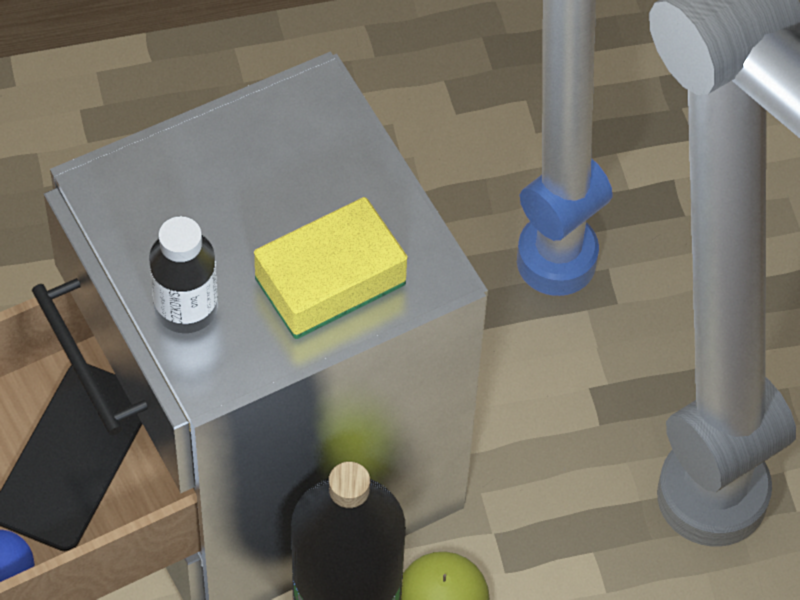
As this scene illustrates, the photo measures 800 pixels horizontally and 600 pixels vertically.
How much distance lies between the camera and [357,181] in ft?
6.813

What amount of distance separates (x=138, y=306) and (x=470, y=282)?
0.250 metres

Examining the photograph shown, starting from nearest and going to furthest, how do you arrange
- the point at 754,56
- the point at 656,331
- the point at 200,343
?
the point at 754,56 < the point at 200,343 < the point at 656,331

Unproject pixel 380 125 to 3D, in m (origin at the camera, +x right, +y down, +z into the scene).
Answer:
(-0.015, -0.136, 2.104)

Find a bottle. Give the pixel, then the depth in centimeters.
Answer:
(183, 277), 194.1 centimeters

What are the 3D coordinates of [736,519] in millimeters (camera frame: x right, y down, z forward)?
(287, 187, 2300)

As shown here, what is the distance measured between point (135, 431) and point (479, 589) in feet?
1.026

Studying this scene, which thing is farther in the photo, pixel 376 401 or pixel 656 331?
pixel 656 331

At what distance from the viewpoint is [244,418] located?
78.40 inches

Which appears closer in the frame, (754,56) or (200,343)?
(754,56)

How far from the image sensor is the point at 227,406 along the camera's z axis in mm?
1974

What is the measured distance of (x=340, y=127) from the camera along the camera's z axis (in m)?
2.102

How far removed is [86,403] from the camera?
87.65 inches

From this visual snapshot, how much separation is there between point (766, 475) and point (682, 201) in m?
0.308

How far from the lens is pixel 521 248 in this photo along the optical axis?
243.5 cm

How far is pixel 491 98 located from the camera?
2.558m

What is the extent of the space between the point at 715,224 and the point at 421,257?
223 mm

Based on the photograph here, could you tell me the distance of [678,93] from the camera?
256.7cm
